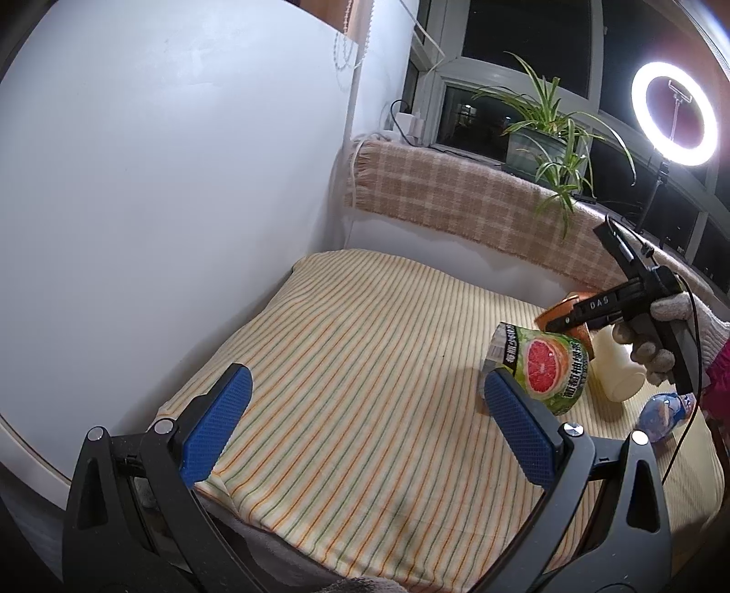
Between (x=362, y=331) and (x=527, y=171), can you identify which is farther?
(x=527, y=171)

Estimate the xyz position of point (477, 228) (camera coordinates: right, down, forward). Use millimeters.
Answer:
(195, -105, 461)

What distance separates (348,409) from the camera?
0.223 meters

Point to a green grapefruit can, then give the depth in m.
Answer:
(539, 370), 0.204 m

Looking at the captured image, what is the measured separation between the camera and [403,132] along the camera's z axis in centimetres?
57.1

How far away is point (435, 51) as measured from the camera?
82.7cm

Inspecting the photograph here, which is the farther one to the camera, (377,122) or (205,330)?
(377,122)

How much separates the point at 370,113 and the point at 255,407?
1.849 feet

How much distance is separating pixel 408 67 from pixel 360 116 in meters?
0.598

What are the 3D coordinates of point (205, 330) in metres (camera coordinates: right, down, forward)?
(-0.197, 0.051, 0.304)

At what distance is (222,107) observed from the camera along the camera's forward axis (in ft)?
0.698

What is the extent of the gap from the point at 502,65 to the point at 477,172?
0.916 meters

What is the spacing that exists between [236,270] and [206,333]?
89 mm

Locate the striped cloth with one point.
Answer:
[365,365]

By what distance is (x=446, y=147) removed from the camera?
107.3 centimetres

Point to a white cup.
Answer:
[616, 370]

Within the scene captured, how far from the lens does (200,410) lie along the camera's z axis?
72mm

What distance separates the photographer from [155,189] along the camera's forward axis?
183 millimetres

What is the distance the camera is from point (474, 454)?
19.8 cm

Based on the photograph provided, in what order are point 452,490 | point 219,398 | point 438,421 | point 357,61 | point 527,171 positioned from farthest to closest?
point 527,171
point 357,61
point 438,421
point 452,490
point 219,398
